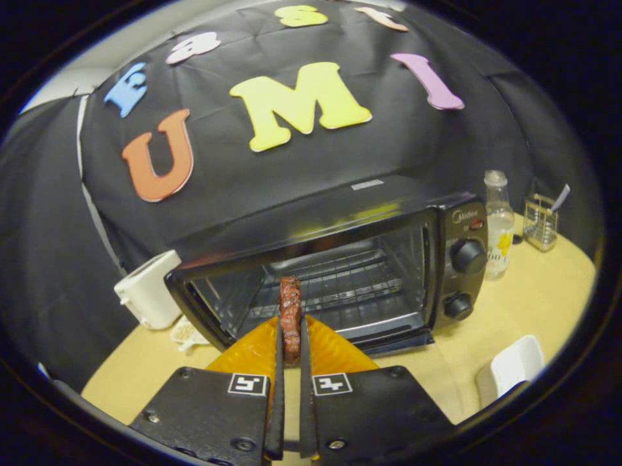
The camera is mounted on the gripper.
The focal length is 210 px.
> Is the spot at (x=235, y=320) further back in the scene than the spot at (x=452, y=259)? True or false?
true
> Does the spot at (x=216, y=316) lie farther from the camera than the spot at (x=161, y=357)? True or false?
false
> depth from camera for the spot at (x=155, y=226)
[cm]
The spot at (x=155, y=226) sits about 54.3 cm away.
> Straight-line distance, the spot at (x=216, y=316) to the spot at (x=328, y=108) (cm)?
Around 59.0 cm, point to point.
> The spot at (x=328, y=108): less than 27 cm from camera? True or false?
false
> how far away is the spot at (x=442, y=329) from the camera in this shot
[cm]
22.2 cm, roughly.
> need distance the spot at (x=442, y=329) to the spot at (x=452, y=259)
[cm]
Somewhere around 14.9 cm.
